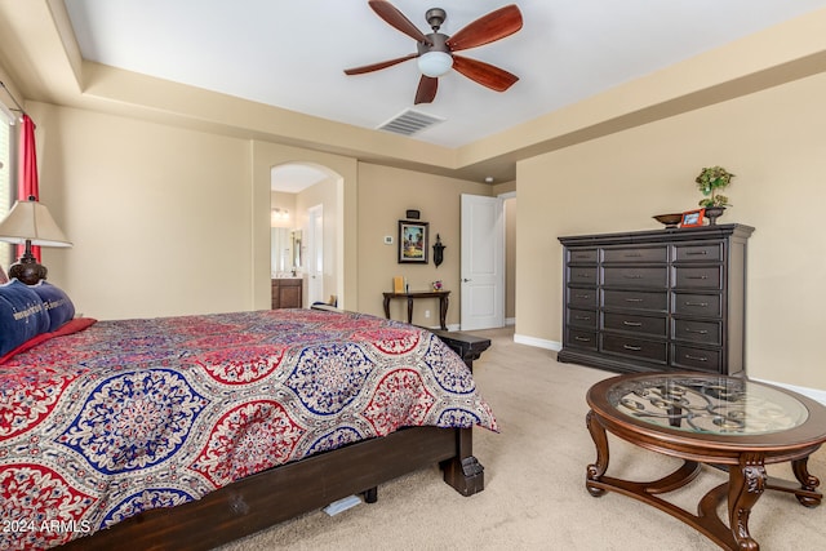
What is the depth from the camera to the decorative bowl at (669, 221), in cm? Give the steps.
Edge pixels: (652, 218), (682, 216)
Real size across the line of sight ≈ 27.4 cm
Apparent size = √((682 − 652)² + (218 − 216)²) = 30 px
Focal length ≈ 400 px
Depth = focal length × real size / apparent size = 400 × 27.4 / 30 = 365.3 cm
